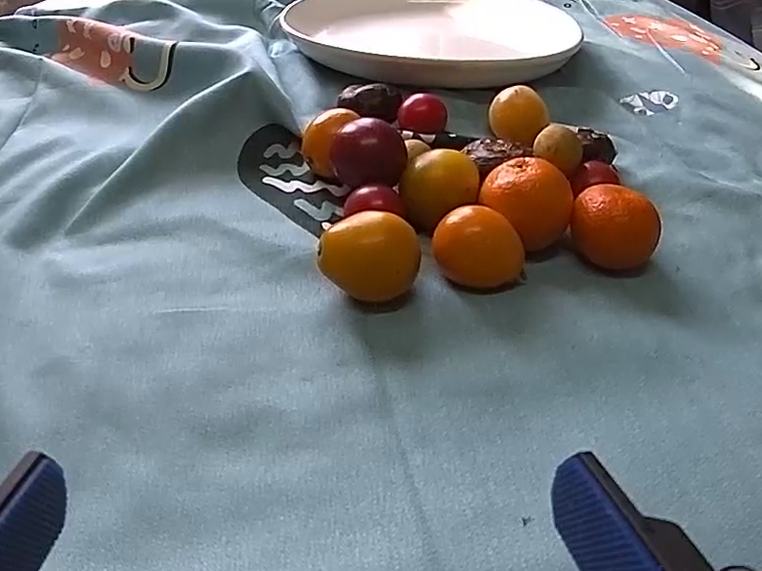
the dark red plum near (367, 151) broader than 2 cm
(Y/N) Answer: Y.
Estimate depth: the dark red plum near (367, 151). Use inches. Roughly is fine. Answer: ~11 in.
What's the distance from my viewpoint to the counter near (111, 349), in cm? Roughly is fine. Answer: ~24 cm.
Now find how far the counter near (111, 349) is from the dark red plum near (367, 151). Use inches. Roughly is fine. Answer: ~6 in.
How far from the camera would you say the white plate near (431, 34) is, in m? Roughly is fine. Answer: ~0.50 m.
